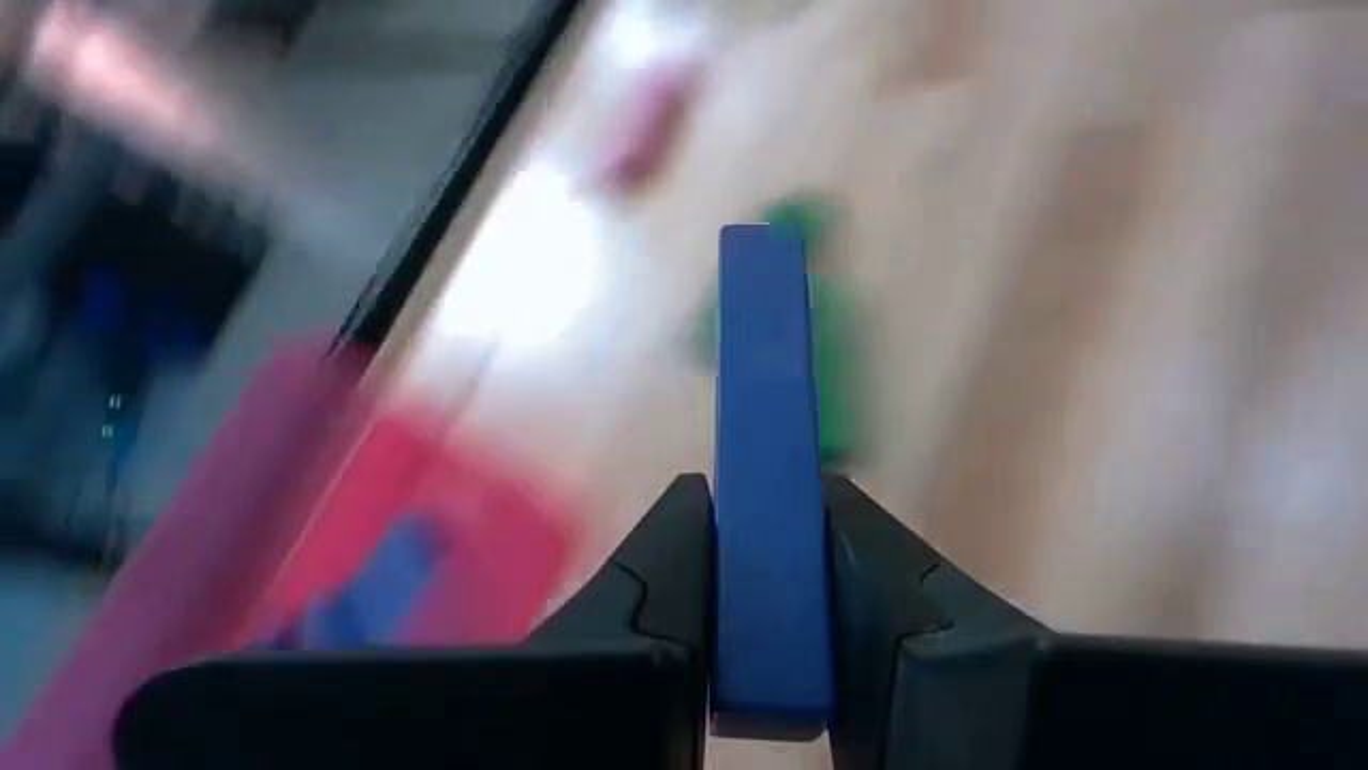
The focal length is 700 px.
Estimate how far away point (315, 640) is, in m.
0.31
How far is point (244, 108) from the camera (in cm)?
267.3
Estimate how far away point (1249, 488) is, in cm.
19.0
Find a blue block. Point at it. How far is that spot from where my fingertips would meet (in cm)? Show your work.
Where the fingertips would meet: at (752, 512), depth ≈ 11.0 cm
Blue block: at (772, 471), depth ≈ 9.0 cm
Ahead = object depth - fingertip depth = 9.0 - 11.0 = -2.0 cm
Right of the fingertips ≈ 0.1 cm
Down from the fingertips ≈ -0.9 cm
Straight-line distance = √(ahead² + right² + down²) = √((-2.0)² + 0.1² + (-0.9)²) = 2.2 cm
